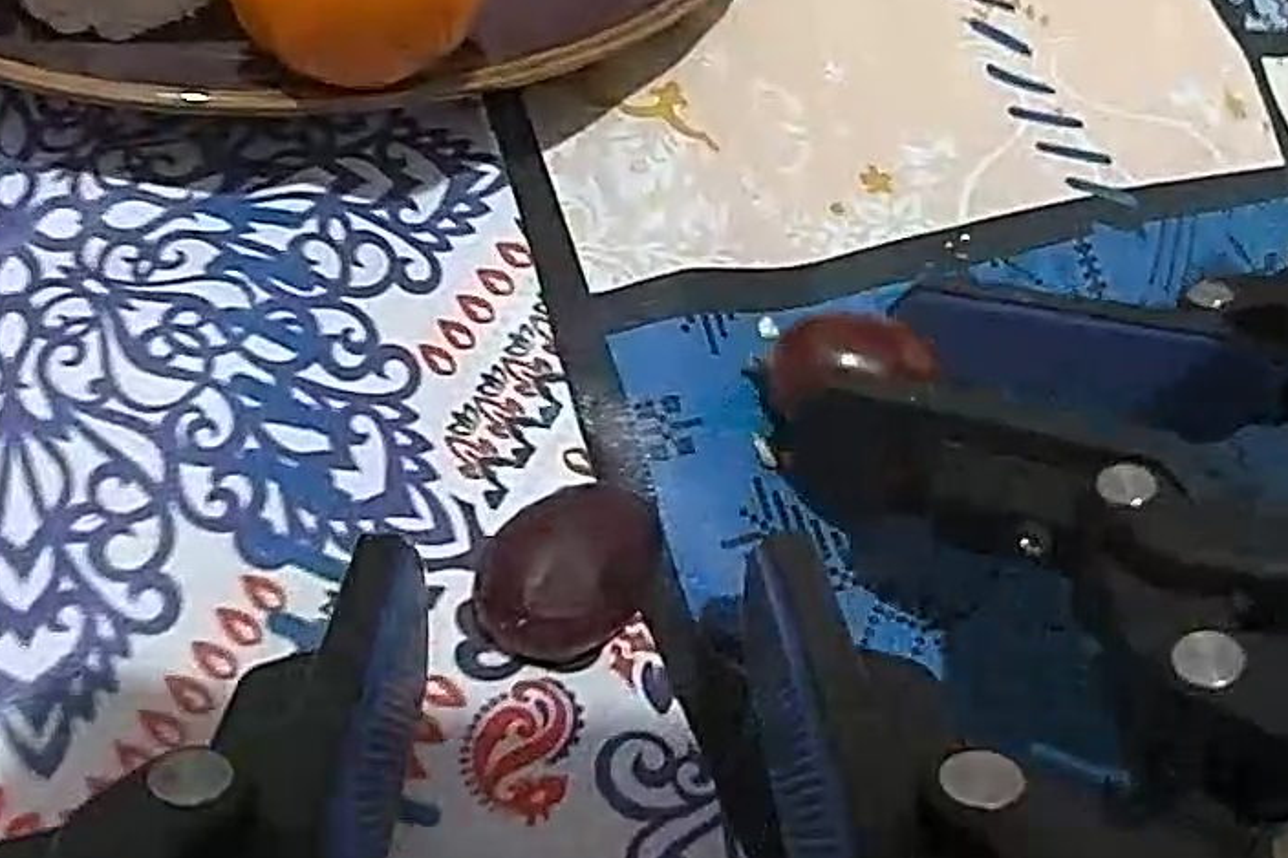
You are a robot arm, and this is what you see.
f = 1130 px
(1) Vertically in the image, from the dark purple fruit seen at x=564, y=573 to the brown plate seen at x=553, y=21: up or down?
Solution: up
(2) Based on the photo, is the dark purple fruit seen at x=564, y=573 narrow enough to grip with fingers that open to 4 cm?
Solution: Yes
